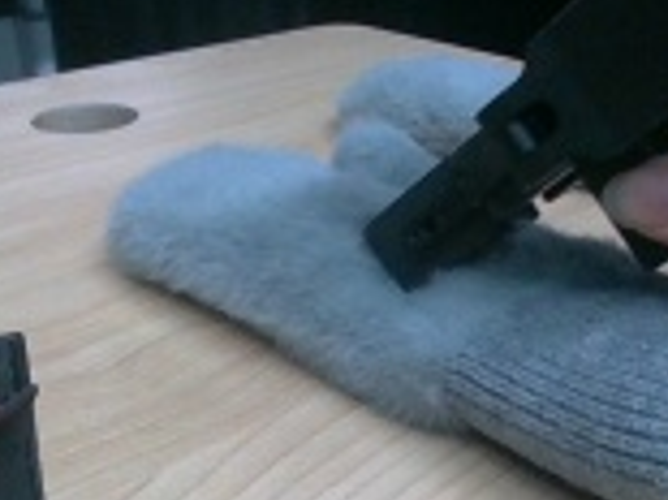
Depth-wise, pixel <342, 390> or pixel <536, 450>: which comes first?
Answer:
Pixel <536, 450>.
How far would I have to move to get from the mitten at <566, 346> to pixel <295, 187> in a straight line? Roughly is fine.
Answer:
11 centimeters.
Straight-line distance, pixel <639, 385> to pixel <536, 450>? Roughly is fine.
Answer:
3 centimeters.
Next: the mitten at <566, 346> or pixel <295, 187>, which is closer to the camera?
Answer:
The mitten at <566, 346>.
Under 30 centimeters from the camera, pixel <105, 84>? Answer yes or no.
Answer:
No.
